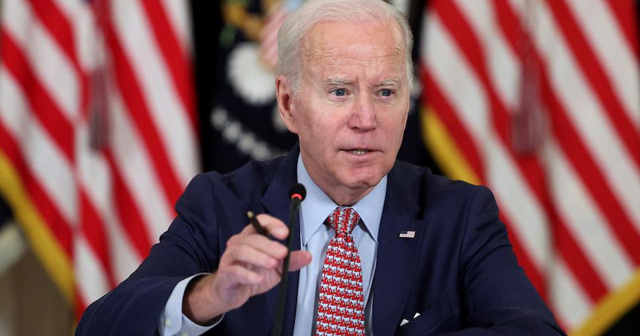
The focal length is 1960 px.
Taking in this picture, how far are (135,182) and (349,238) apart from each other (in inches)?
117

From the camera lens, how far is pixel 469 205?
4287mm

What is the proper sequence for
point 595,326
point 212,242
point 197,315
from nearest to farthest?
point 197,315 < point 212,242 < point 595,326

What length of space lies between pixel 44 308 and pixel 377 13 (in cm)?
415

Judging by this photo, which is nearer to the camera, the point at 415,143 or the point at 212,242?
the point at 212,242

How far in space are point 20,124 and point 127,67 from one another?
44 centimetres

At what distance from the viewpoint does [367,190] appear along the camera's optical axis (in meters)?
4.32

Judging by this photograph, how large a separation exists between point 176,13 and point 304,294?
122 inches

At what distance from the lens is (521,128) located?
685 centimetres

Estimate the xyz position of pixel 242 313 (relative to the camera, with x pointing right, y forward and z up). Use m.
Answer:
(-0.16, 4.06, -0.30)

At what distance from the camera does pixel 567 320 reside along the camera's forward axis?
692 centimetres

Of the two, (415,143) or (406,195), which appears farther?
(415,143)

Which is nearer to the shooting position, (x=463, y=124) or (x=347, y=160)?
(x=347, y=160)

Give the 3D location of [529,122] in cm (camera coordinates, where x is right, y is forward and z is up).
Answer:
(73, 683, 16)

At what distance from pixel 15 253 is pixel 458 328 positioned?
3403 millimetres

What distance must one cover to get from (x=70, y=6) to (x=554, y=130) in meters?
1.80

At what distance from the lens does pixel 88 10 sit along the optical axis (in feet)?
23.0

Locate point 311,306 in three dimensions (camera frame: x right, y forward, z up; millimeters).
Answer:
(-18, 4123, -290)

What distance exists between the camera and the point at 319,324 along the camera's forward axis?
4.03 metres

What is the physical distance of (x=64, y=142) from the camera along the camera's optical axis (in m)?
7.13

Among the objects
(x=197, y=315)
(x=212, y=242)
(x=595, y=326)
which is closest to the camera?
(x=197, y=315)

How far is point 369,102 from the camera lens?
3.98 metres

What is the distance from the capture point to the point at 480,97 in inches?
278
